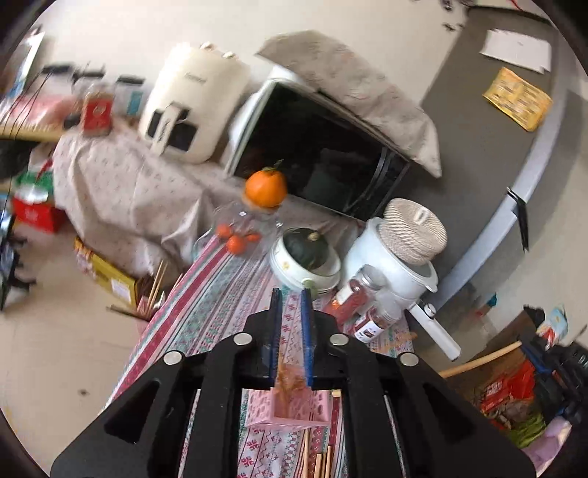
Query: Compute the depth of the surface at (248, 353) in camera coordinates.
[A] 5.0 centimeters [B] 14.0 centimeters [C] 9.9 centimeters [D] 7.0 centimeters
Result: D
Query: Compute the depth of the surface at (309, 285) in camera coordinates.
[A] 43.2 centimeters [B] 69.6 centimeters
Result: A
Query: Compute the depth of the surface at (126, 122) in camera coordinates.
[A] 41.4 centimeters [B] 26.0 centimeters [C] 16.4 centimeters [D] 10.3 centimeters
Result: A
